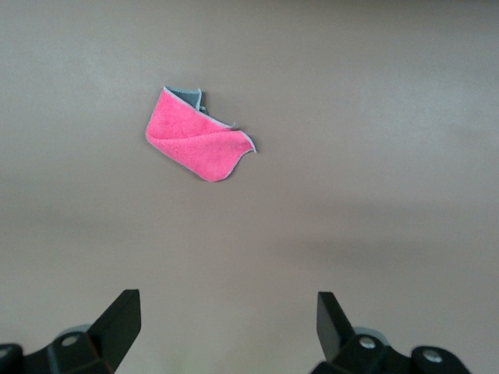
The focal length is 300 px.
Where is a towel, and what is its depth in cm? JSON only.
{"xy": [201, 143], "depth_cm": 51.8}
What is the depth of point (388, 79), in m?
0.541
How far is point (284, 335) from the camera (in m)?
0.638
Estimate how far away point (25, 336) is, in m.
0.631
